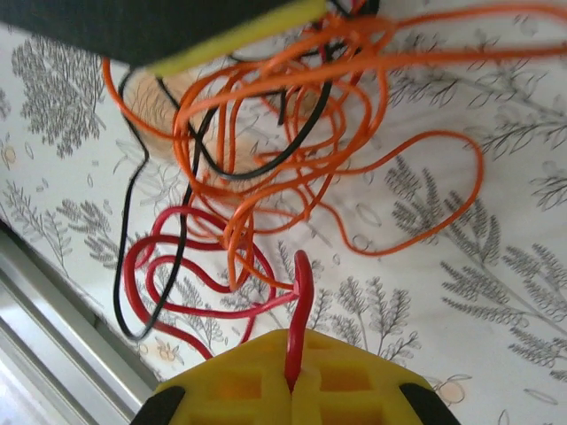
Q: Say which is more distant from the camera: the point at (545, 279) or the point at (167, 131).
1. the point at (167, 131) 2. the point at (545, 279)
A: 1
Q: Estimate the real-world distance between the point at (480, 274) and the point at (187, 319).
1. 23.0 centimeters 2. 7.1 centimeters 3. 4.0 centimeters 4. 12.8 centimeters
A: 4
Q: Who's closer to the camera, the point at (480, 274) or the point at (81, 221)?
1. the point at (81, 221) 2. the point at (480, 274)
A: 2
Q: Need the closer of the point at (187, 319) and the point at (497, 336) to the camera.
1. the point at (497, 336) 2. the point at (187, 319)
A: 1
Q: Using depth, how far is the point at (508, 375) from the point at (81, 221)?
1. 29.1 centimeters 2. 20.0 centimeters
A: 2
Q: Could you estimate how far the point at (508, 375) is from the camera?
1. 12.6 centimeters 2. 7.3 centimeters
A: 1
